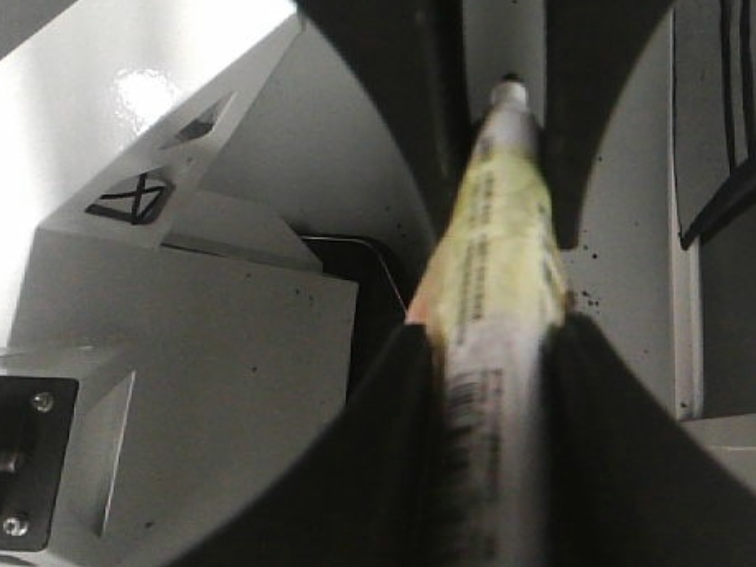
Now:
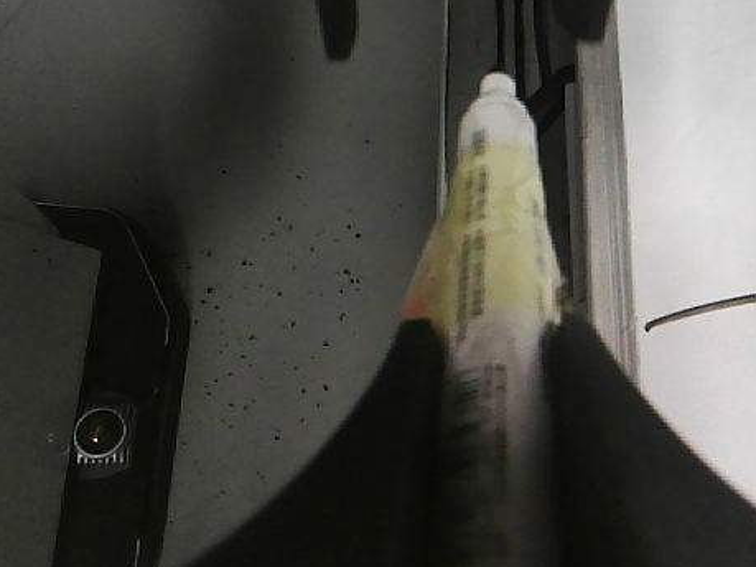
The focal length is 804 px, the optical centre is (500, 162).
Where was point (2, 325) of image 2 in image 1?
[272, 364]
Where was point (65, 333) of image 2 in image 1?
[328, 363]
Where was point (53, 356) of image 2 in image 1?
[319, 386]
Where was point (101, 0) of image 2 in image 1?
hidden
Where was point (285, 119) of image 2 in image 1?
hidden
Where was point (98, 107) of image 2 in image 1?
[353, 141]
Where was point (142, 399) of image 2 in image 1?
hidden
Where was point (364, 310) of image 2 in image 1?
[605, 333]
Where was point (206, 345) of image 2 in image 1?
hidden
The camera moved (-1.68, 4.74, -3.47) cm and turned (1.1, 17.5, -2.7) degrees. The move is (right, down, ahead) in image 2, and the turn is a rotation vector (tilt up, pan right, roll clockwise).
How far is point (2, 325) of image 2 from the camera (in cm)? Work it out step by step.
Match in image 1: (272, 364)
Lens distortion: small
Corrected for the turn = (272, 364) rotated by (-1.1, -17.5, 2.7) degrees = (-43, 394)
Shift in y = 394 − 325 = 69 px
Pixels from centre = 394 − 162 = 232 px
Depth = (focal length × move down − pixels from centre × move ahead) / shift = (804 × 4.74 − 232 × (-3.47)) / 69 = (3810.96 − (-805.04)) / 69 = 4616 / 69 = 66.9 cm
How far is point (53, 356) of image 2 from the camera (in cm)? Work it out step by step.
Match in image 1: (319, 386)
Lens distortion: small
Corrected for the turn = (319, 386) rotated by (-1.1, -17.5, 2.7) degrees = (17, 417)
Shift in y = 417 − 356 = 61 px
Pixels from centre = 417 − 162 = 255 px
Depth = (focal length × move down − pixels from centre × move ahead) / shift = (804 × 4.74 − 255 × (-3.47)) / 61 = (3810.96 − (-884.85)) / 61 = 4695.81 / 61 = 77.0 cm
